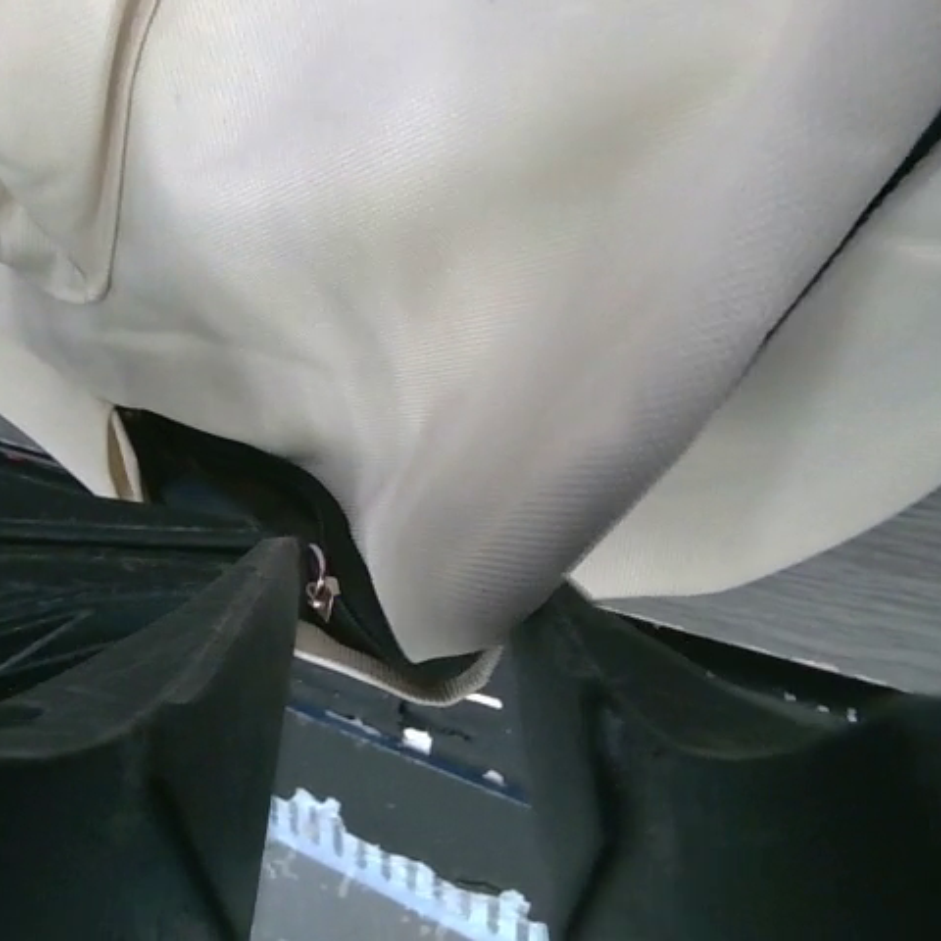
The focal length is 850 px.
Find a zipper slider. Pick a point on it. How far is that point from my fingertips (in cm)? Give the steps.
Where the fingertips would meet: pixel (399, 569), depth ≈ 14.9 cm
Zipper slider: pixel (322, 589), depth ≈ 18.9 cm
Ahead = object depth − fingertip depth = 18.9 − 14.9 = 4.0 cm
Right of the fingertips ≈ -1.8 cm
Down from the fingertips ≈ 0.9 cm
Distance = √(ahead² + right² + down²) = √(4.0² + (-1.8)² + 0.9²) = 4.5 cm
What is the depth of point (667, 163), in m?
0.12
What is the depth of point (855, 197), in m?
0.10
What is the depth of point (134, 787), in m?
0.07
